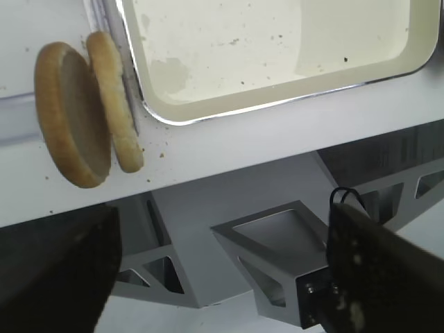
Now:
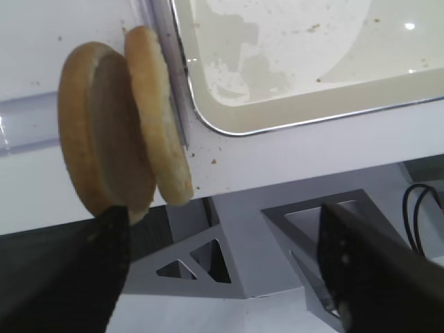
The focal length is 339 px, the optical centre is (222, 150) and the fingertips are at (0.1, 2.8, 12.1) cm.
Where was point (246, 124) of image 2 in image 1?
[187, 116]
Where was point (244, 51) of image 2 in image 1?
[181, 59]
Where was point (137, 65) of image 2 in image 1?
[97, 52]
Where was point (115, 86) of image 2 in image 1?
[77, 76]
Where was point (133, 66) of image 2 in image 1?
[94, 53]
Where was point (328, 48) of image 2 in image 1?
[247, 57]
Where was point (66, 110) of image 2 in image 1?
[42, 82]
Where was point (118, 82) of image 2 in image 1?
[79, 75]
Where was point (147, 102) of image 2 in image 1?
[105, 75]
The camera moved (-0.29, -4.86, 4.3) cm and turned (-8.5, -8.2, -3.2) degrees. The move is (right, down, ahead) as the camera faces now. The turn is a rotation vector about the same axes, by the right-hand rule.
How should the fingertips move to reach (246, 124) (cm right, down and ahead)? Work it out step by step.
In image 1: (187, 116)
Lens distortion: small
With the camera's turn undone = (187, 116) rotated by (8.5, 8.2, 3.2) degrees = (239, 64)
Disparity in y = 64 - 124 = -60 px
Pixels from centre = 64 - 150 = -86 px
Depth = (focal length × move down - pixels from centre × move ahead) / disparity = (339 × (-4.86) - (-86) × 4.3) / (-60) = (-1647.54 - (-369.8)) / (-60) = -1277.74 / (-60) = 21.3 cm
Right of the camera = (x - centre x) × depth / focal length = (246 - 222) × 21.3 / 339 = 1.5 cm
Down from the camera = (y - centre y) × depth / focal length = (124 - 150) × 21.3 / 339 = -1.6 cm
From the fingertips = (right, down, depth) - fingertips = (1.5, -1.6, 21.3) - (0.1, 2.8, 12.1) = (1.4, -4.4, 9.2) cm
Between the fingers? no
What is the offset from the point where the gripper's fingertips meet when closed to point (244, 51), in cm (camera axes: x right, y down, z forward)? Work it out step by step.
In image 1: (181, 59)
Lens distortion: small
With the camera's turn undone = (181, 59) rotated by (8.5, 8.2, 3.2) degrees = (236, 2)
Disparity in y = 2 - 51 = -49 px
Pixels from centre = 2 - 150 = -148 px
Depth = (focal length × move down - pixels from centre × move ahead) / disparity = (339 × (-4.86) - (-148) × 4.3) / (-49) = (-1647.54 - (-636.4)) / (-49) = -1011.14 / (-49) = 20.6 cm
Right of the camera = (x - centre x) × depth / focal length = (244 - 222) × 20.6 / 339 = 1.3 cm
Down from the camera = (y - centre y) × depth / focal length = (51 - 150) × 20.6 / 339 = -6.0 cm
From the fingertips = (right, down, depth) - fingertips = (1.3, -6.0, 20.6) - (0.1, 2.8, 12.1) = (1.2, -8.8, 8.5) cm
Between the fingers? no
